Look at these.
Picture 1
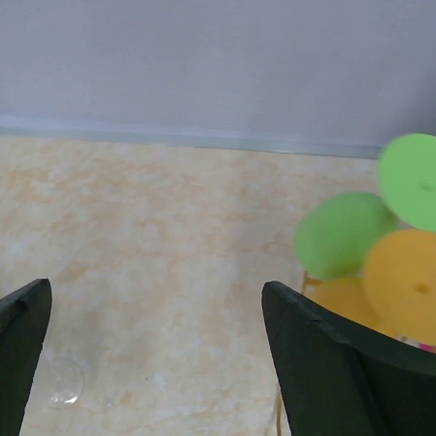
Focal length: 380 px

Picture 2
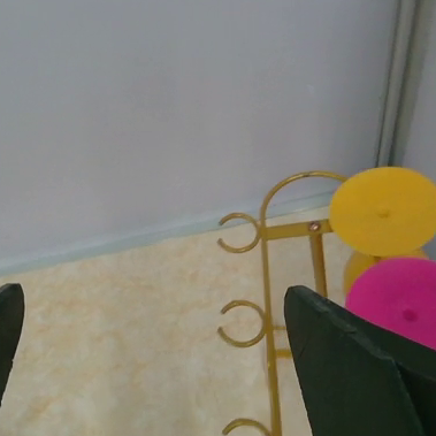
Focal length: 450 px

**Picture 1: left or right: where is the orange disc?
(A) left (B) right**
B

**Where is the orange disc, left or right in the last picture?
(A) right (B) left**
A

